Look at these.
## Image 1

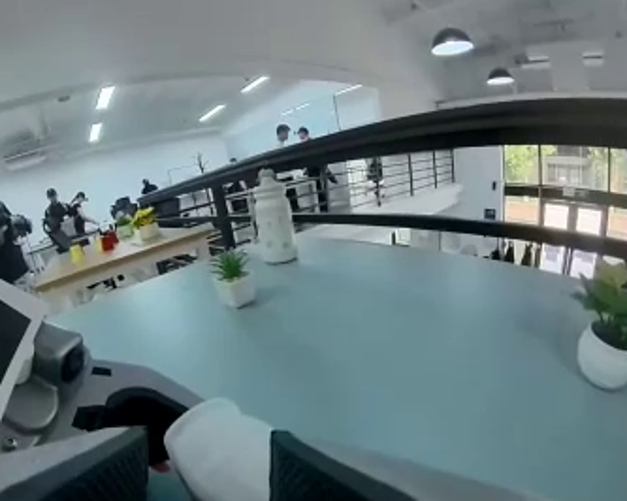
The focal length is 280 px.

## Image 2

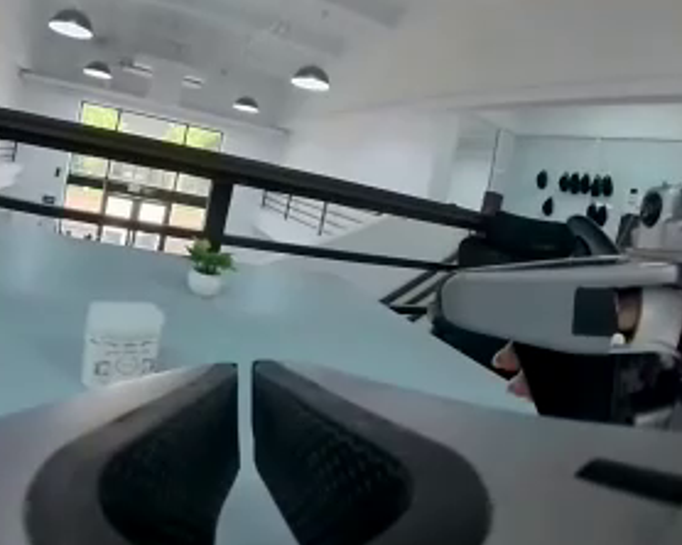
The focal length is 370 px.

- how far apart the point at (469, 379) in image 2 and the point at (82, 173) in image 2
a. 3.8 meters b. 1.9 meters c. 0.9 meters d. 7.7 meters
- d.
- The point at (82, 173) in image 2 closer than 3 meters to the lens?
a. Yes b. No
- b.
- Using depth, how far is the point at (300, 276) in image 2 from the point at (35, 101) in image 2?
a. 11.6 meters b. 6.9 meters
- b.
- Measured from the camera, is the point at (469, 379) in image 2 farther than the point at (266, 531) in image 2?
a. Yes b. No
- a.
